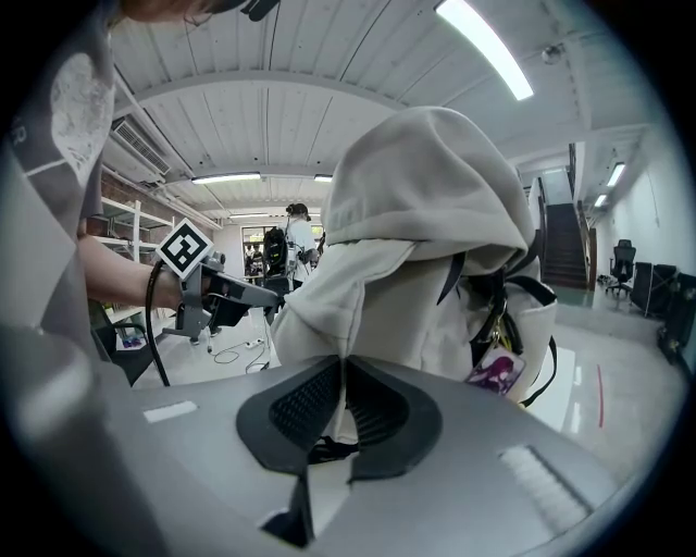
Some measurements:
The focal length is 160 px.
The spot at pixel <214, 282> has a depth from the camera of 19 cm.
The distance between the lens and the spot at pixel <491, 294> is 13 cm.
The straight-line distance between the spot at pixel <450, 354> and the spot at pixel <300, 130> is 293 cm.
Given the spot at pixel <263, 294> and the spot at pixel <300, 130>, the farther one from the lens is the spot at pixel <300, 130>.
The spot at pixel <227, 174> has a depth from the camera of 215 cm.
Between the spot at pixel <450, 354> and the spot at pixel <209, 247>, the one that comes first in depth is the spot at pixel <450, 354>.
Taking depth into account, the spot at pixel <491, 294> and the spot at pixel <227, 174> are 348 cm apart.
